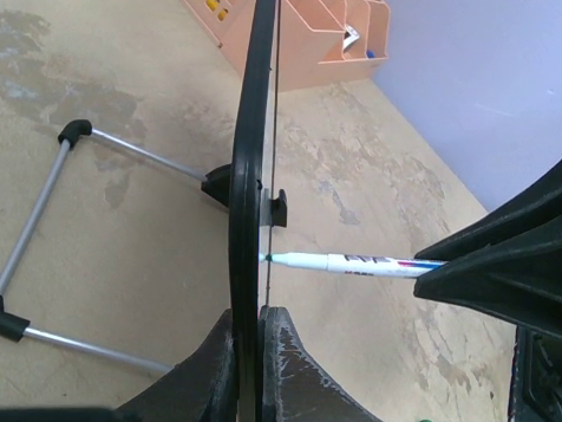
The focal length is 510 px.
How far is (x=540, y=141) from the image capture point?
76.2 centimetres

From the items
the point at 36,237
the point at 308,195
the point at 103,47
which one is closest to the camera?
the point at 36,237

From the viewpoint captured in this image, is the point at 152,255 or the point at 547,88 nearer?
the point at 152,255

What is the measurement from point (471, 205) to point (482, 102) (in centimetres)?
15.9

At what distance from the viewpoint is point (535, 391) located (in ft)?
1.684

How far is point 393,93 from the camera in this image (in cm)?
83.4

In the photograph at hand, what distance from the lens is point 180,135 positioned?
409mm

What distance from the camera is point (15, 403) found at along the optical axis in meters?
0.221

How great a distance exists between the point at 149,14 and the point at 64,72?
15.2 cm

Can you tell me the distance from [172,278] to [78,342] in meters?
0.077

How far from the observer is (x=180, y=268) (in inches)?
12.91

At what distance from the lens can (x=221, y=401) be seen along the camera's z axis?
0.260ft

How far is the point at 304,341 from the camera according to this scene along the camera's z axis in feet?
1.185

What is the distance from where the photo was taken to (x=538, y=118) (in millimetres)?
752

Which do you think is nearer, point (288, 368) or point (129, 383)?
point (288, 368)

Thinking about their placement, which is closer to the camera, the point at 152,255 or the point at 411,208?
the point at 152,255

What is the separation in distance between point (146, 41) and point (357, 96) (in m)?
0.340

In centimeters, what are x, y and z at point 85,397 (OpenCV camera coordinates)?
(-9.5, 9.0, 24.1)

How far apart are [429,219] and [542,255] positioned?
40.2 centimetres

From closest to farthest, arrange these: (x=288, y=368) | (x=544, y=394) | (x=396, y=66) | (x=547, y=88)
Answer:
(x=288, y=368), (x=544, y=394), (x=547, y=88), (x=396, y=66)

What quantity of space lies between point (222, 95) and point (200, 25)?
0.333ft

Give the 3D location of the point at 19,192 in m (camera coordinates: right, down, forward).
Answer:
(-0.147, -0.010, 0.286)

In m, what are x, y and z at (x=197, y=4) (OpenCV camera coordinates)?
(-0.086, -0.214, 0.536)
